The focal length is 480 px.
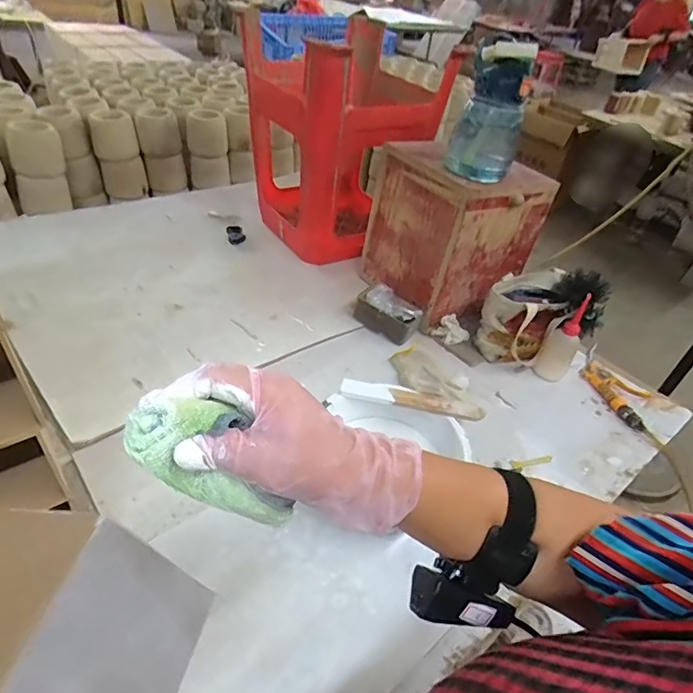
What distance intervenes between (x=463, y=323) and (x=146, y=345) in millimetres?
623

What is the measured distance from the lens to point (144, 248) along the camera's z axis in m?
1.120

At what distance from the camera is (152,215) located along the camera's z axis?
121.4 cm

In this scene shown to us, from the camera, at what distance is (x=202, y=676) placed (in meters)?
0.495

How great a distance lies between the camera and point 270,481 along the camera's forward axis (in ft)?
0.864

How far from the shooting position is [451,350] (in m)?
0.975

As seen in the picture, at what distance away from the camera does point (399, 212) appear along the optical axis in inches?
37.77

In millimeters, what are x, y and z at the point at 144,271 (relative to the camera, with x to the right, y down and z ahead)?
(-443, -164, 1056)

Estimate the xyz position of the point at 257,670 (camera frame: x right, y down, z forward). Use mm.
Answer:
(-94, 342, 510)

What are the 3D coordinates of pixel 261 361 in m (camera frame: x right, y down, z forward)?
(-0.149, 0.025, 0.844)

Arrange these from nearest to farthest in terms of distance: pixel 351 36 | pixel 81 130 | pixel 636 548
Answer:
pixel 636 548 → pixel 351 36 → pixel 81 130

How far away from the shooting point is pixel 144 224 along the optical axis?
118.2cm

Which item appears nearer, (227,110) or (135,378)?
(135,378)

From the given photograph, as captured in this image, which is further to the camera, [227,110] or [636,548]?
[227,110]

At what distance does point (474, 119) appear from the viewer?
82.2 cm

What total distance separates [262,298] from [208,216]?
408mm

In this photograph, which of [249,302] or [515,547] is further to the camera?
[249,302]

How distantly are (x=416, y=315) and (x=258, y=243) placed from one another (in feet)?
1.565

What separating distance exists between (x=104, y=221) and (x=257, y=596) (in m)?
0.971

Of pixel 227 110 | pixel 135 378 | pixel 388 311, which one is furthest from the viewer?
pixel 227 110

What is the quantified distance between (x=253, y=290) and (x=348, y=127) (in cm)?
44.9

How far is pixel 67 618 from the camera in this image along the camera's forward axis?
0.232 m

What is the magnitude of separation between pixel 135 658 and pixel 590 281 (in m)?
0.918
